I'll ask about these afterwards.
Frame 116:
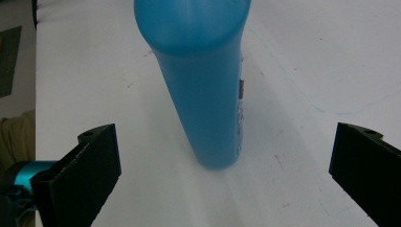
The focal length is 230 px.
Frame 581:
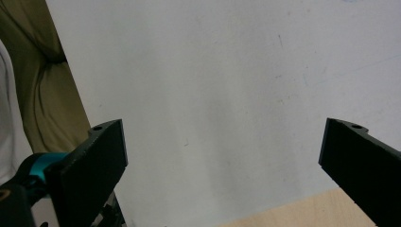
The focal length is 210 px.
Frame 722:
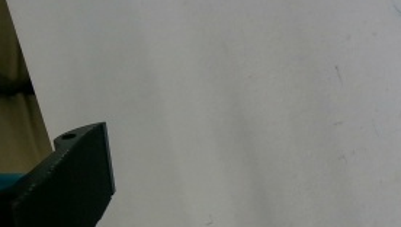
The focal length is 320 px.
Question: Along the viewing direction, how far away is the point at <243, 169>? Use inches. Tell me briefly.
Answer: 9.9 inches.

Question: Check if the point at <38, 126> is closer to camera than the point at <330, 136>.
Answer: No.

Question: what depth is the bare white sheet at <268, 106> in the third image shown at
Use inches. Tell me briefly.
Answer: It's roughly 9.9 inches from the lens.

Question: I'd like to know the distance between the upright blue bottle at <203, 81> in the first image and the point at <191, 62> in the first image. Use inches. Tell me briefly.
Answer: approx 0.6 inches

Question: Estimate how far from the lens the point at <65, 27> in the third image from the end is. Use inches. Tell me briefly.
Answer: It's 14.4 inches away.

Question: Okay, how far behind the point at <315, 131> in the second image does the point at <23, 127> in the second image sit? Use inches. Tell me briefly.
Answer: 4.1 inches more distance.

